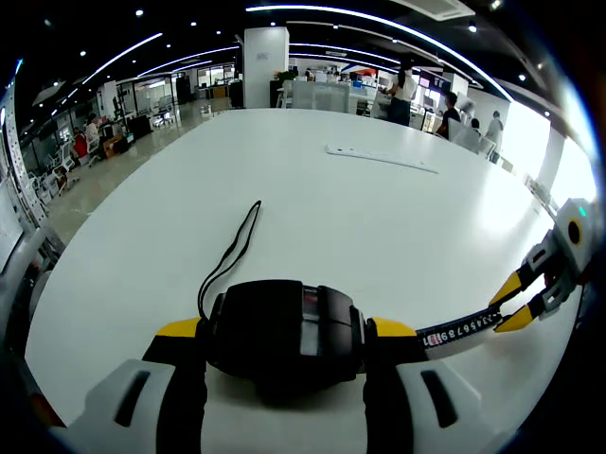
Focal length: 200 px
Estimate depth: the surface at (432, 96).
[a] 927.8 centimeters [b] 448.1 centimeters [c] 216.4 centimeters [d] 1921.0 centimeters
c
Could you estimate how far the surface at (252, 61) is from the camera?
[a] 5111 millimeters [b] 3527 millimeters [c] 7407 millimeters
b
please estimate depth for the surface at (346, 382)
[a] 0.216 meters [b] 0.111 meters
b
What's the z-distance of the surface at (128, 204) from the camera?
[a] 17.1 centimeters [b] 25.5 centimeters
b
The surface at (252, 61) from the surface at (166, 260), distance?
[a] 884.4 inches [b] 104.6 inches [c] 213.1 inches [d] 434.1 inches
c
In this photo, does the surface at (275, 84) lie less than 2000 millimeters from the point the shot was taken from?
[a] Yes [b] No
b
